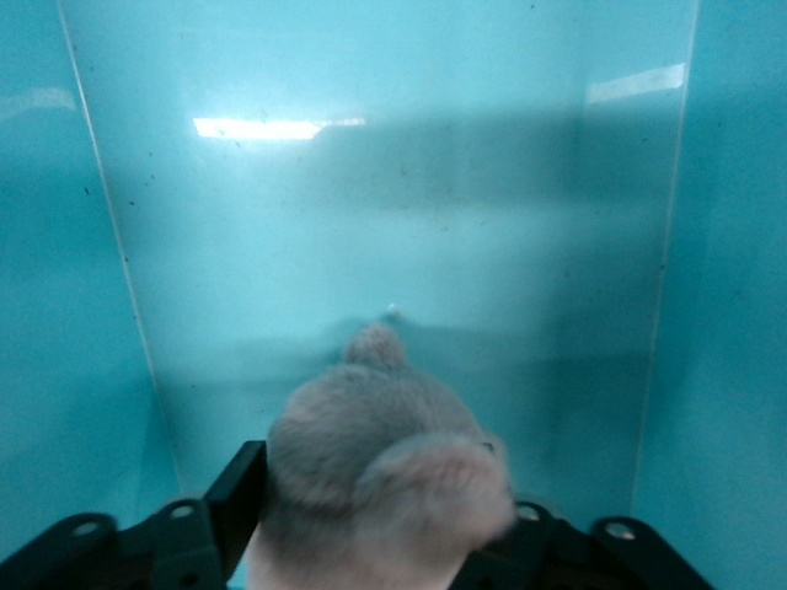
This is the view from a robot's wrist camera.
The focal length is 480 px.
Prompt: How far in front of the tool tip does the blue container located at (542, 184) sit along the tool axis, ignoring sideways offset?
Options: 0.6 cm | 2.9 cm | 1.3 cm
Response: 2.9 cm

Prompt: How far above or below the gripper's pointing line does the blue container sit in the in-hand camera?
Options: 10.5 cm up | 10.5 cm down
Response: 10.5 cm up

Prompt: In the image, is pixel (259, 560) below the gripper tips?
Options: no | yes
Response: yes

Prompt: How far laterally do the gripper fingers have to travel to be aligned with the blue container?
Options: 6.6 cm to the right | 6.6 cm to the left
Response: 6.6 cm to the right

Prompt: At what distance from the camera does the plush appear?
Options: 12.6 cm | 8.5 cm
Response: 12.6 cm

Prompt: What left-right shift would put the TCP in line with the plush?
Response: 0.8 cm to the right

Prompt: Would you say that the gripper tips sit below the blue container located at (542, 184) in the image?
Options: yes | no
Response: yes

